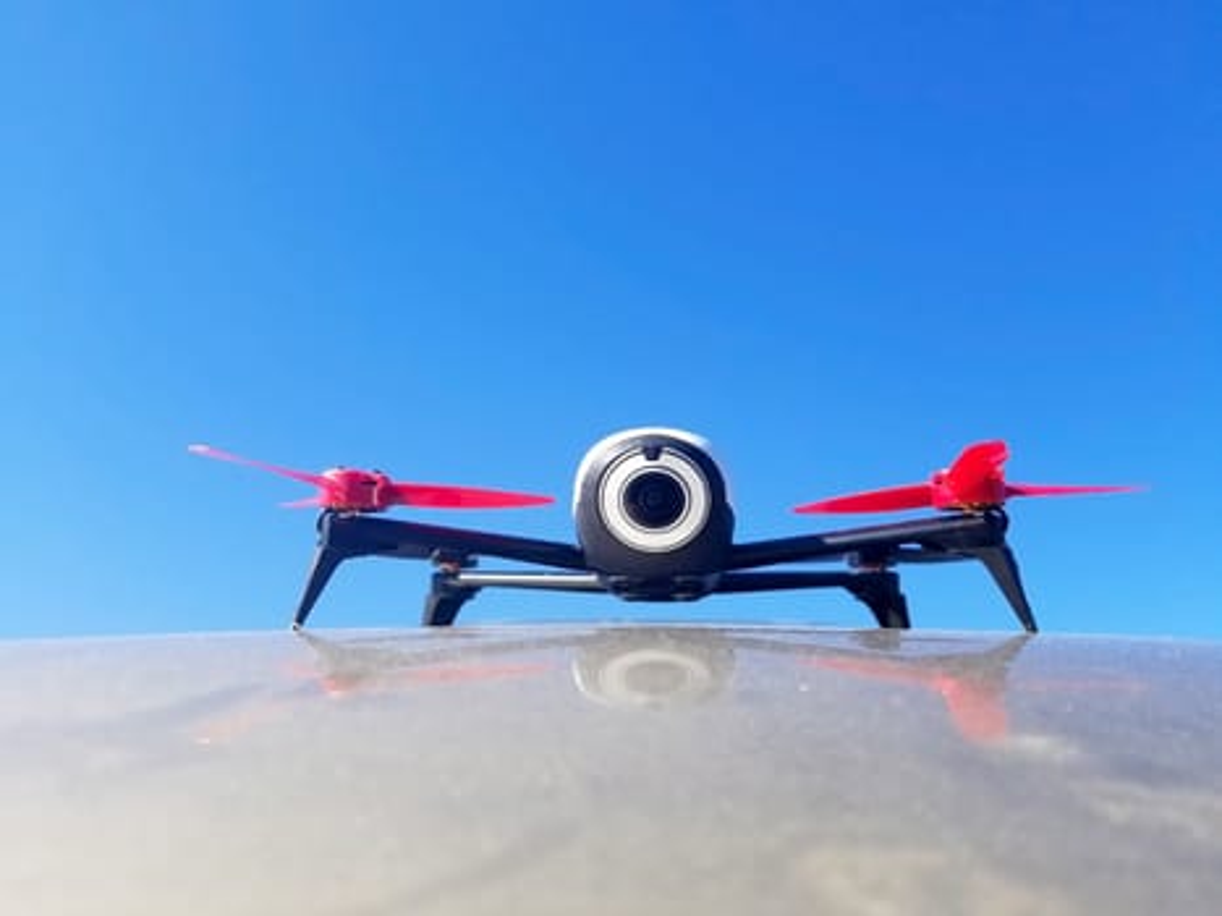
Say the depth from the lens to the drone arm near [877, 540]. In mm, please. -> 413mm
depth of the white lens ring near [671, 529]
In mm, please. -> 407mm
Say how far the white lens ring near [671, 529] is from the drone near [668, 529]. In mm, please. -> 1mm
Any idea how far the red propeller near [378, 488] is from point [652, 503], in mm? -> 117mm
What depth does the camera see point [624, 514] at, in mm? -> 413mm
